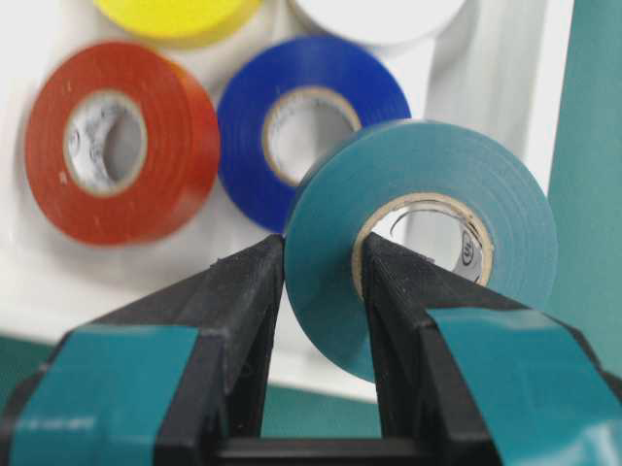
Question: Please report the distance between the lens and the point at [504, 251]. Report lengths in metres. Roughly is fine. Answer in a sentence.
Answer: From the lens, the point at [504, 251] is about 0.14 metres away.

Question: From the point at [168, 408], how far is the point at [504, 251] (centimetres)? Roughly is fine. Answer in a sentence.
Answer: The 3D distance between the point at [168, 408] and the point at [504, 251] comes to 10 centimetres.

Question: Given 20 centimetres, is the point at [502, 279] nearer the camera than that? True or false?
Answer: True.

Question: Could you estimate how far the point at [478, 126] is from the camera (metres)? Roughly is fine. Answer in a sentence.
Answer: The estimated depth of the point at [478, 126] from the camera is 0.24 metres.

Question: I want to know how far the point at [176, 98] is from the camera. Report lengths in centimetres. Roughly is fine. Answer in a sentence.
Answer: From the lens, the point at [176, 98] is about 22 centimetres away.

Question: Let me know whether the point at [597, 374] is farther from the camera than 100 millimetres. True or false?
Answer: False.

